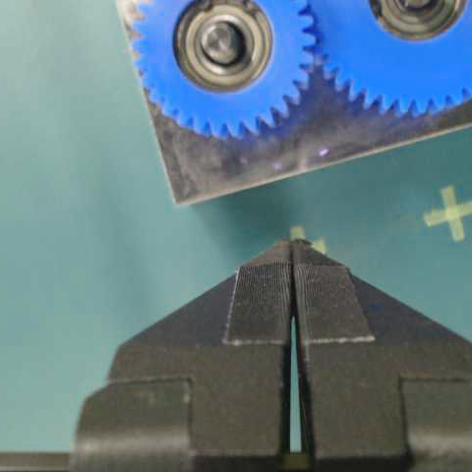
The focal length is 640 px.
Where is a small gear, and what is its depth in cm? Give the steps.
Pixel: (221, 63)
Edge pixels: (138, 68), (305, 68)
Size in the image = 305 − 138 = 167 px
Real size ≈ 5.7 cm
Distance = focal length × real size / size in the image = 640 × 5.7 / 167 = 21.8 cm
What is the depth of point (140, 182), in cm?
29.3
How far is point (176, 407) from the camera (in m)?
0.079
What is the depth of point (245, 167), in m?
0.271
